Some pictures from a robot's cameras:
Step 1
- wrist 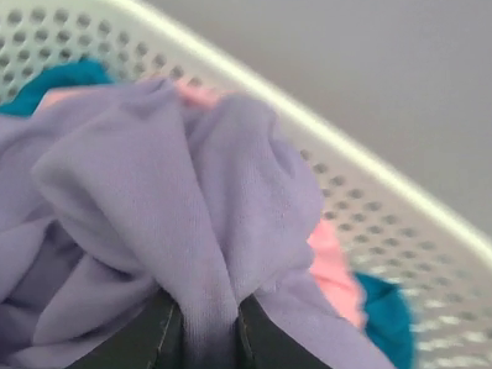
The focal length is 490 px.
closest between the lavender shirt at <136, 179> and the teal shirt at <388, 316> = lavender shirt
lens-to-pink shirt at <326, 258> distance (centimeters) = 25.9
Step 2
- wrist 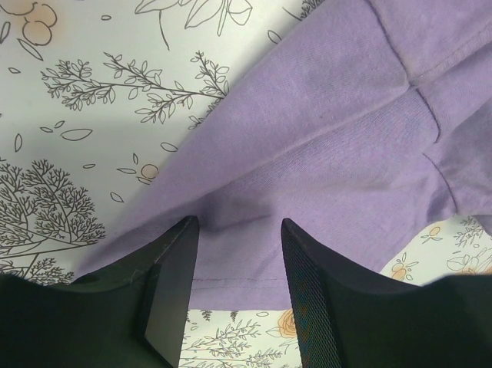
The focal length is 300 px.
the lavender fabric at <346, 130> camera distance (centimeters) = 13.9
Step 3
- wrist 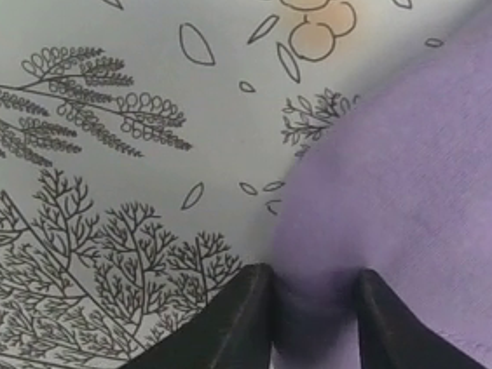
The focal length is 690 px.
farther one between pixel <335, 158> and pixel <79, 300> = pixel <79, 300>
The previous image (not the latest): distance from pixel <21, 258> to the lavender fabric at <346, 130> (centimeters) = 16.0
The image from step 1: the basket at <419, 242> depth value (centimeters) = 25.6
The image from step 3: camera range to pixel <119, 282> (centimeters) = 15.5
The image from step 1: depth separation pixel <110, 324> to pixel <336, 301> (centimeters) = 10.5
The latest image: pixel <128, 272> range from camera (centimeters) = 15.3
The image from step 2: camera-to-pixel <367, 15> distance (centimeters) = 11.5
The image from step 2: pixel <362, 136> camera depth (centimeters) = 14.2
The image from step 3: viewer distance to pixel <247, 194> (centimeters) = 14.2
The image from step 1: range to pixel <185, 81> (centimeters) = 26.2
